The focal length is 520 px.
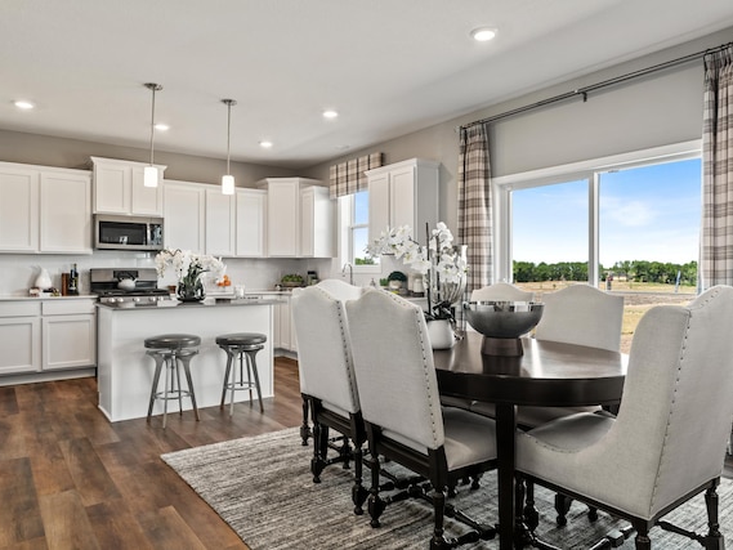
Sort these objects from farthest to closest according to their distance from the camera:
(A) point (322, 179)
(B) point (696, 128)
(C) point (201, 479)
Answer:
(A) point (322, 179) > (B) point (696, 128) > (C) point (201, 479)

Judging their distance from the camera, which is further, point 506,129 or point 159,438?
point 506,129

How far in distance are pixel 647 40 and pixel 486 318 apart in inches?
95.4

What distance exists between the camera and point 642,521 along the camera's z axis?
1.55m

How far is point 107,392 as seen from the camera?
409 centimetres

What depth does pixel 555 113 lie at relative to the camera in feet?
13.8

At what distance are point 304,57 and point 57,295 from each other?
3890 mm

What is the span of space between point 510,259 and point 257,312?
7.70 ft

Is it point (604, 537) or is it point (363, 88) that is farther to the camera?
point (363, 88)

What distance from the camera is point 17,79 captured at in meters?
4.15

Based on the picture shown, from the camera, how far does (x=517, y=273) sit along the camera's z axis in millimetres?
4683

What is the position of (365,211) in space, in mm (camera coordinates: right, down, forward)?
(-16, -811, 6672)

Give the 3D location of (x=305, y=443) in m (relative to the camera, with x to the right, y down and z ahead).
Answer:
(-0.39, 1.09, 3.36)

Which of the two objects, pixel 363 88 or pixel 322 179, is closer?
pixel 363 88

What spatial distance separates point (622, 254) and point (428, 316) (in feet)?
7.27

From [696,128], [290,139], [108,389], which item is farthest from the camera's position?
[290,139]

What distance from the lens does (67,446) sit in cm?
337

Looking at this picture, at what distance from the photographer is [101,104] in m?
4.78

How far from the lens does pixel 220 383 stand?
14.6 ft

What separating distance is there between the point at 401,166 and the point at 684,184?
2.55 m

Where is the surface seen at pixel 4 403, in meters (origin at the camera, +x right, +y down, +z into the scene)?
(-3.14, 1.12, 4.53)

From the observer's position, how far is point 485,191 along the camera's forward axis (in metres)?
4.67

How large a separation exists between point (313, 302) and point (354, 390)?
1.56ft
